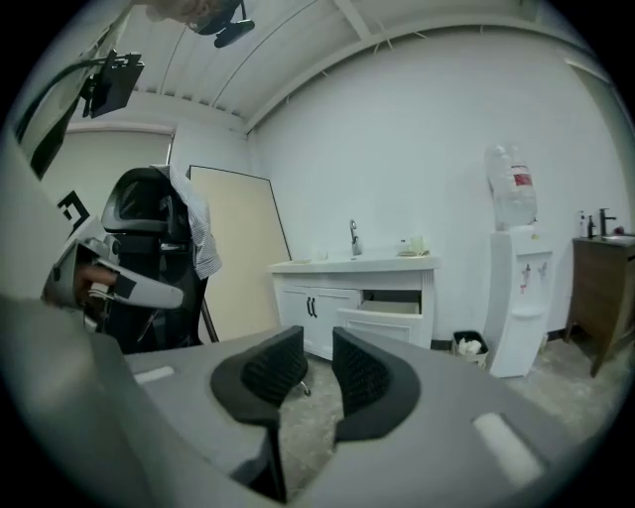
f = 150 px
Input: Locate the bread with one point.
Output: I can't tell, because I don't see any bread.
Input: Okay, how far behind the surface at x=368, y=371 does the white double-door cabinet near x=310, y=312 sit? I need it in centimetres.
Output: 81.8 cm.
